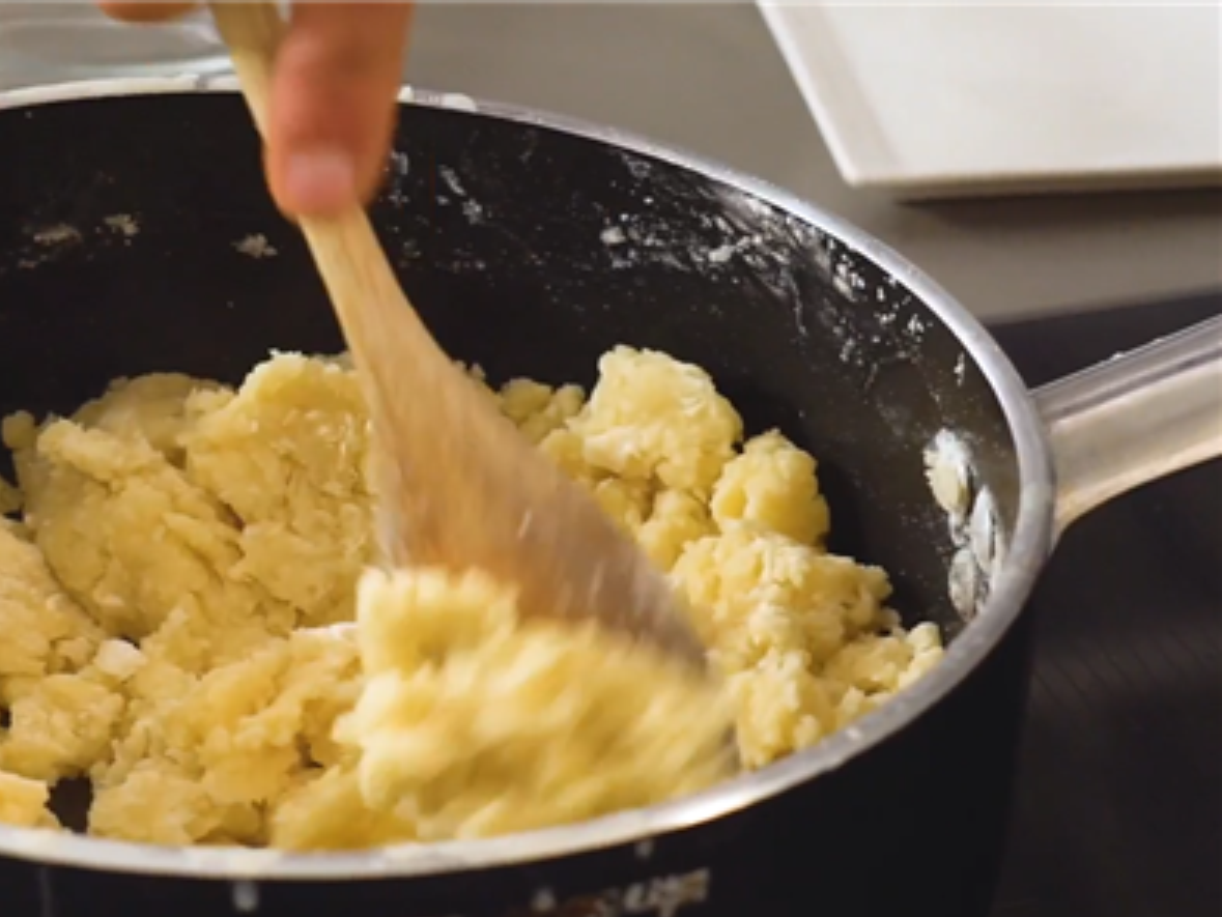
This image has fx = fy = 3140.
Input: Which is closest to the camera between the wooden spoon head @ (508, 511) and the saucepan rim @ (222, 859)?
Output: saucepan rim
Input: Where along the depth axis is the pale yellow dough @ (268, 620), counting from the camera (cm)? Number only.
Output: 47.0
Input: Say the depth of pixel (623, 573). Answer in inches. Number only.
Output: 15.9
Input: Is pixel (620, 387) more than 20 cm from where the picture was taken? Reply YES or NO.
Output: YES
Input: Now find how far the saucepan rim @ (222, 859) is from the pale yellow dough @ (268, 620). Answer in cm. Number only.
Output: 14.2
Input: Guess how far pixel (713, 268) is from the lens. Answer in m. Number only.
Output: 0.464
